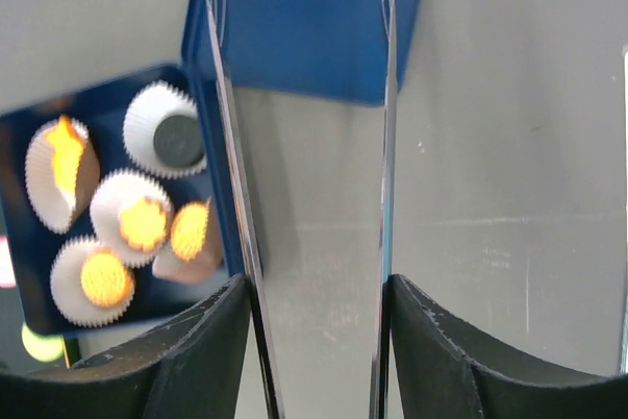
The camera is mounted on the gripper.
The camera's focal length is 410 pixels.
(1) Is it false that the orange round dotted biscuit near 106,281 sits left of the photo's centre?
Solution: no
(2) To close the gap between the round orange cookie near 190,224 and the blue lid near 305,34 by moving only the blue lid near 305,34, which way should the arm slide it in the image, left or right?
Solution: left
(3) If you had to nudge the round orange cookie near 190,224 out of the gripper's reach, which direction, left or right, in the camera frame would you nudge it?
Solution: left
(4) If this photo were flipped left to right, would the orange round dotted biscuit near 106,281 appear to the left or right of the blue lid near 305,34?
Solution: right
